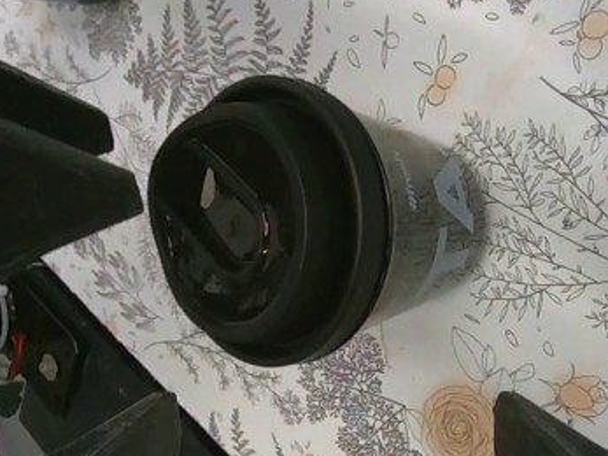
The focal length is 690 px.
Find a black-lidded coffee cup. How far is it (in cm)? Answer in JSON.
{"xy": [307, 218], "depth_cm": 18.2}
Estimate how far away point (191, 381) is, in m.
0.403
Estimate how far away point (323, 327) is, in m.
0.200
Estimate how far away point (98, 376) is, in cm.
46.6
